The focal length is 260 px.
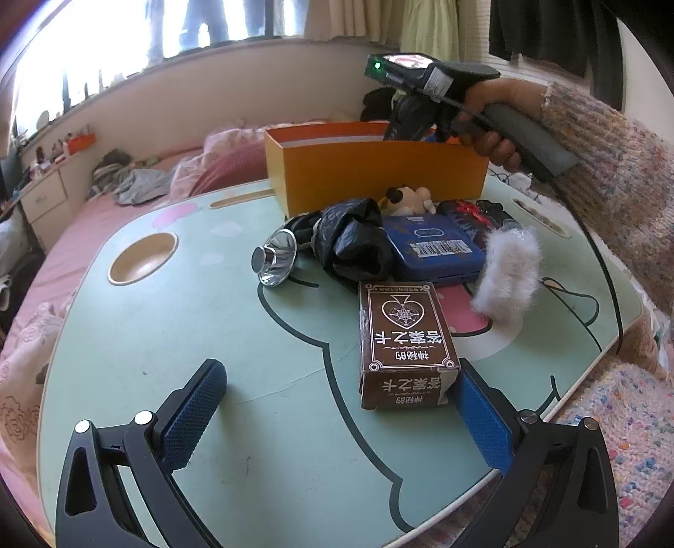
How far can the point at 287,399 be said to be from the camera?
10.7 cm

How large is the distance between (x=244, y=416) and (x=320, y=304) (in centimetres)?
7.5

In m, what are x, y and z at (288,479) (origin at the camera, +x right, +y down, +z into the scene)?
(-0.019, 0.074, 0.080)

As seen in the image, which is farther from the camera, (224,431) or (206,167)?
(206,167)

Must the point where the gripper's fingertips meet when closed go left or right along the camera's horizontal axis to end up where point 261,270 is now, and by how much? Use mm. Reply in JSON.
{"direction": "left", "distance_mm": 44}

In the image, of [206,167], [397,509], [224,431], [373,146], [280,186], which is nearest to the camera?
[397,509]

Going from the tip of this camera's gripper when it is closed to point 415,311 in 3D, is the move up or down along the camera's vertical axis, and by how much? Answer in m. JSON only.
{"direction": "up", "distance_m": 0.024}

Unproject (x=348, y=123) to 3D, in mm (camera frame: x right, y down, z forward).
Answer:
(15, -209, 287)

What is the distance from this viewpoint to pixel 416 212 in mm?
194

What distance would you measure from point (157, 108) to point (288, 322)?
150.9 centimetres

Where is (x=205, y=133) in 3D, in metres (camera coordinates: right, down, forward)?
(-0.699, -0.821, 1.090)

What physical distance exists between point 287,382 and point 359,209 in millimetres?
99

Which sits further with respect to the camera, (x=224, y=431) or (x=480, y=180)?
(x=480, y=180)

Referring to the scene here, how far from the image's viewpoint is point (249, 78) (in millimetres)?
965

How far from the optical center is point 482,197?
28.2 cm

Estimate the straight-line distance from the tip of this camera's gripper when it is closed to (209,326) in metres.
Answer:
0.07

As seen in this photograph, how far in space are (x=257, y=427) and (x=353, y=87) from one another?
1.58m

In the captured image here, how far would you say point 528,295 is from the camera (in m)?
0.12

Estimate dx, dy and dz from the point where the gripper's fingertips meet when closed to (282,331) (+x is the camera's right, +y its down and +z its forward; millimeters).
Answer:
(-28, -11, 4)

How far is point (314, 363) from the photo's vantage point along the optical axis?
12.1 centimetres

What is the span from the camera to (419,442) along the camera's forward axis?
9.1 centimetres

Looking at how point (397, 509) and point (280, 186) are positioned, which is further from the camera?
point (280, 186)

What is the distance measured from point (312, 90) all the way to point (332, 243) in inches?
56.12

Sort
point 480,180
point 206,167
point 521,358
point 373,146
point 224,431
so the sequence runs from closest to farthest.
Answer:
1. point 224,431
2. point 521,358
3. point 373,146
4. point 480,180
5. point 206,167

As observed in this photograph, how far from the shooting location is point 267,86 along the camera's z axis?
102.8 centimetres

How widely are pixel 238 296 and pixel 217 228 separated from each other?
0.10 metres

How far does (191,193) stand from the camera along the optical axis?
32.2cm
